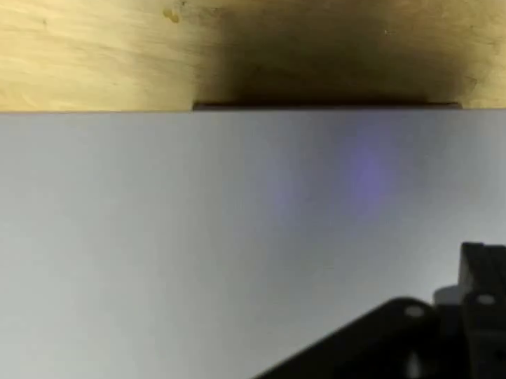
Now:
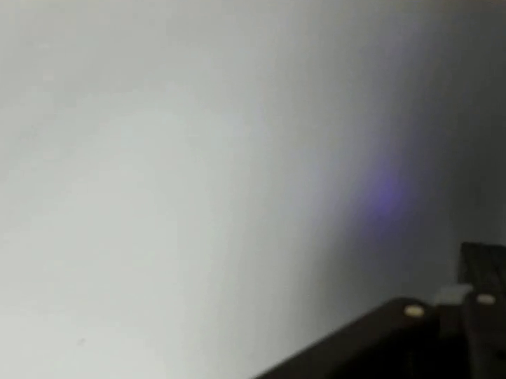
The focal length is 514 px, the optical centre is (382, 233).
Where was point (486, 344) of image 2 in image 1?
on the gripper
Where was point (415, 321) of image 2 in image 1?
on the gripper
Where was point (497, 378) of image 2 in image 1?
on the gripper
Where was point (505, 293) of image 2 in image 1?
on the gripper
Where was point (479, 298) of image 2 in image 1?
on the gripper
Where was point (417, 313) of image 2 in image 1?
on the gripper
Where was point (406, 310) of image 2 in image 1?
on the gripper
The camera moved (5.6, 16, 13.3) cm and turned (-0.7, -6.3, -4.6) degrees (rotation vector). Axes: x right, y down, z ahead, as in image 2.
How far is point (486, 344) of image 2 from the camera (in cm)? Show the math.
Same point in image 1: it moves with the camera, so can't triangulate
Depth: about 10.1 cm
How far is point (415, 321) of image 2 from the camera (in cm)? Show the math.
Same point in image 1: it moves with the camera, so can't triangulate
Depth: about 11.6 cm
